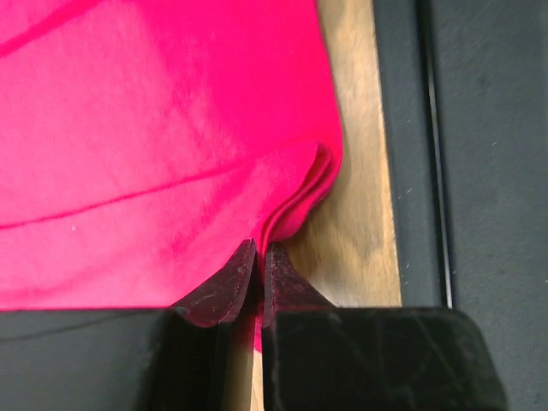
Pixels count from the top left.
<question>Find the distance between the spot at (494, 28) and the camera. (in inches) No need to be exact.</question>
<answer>approx. 5 inches</answer>
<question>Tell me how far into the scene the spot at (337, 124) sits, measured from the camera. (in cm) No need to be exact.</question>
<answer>approx. 15 centimeters</answer>
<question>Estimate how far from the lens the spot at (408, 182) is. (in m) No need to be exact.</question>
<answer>approx. 0.15 meters</answer>
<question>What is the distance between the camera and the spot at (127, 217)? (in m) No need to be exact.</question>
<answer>approx. 0.20 meters</answer>
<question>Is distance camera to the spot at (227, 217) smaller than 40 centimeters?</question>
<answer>yes</answer>
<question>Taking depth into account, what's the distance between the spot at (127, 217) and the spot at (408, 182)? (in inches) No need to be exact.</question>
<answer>approx. 6 inches</answer>
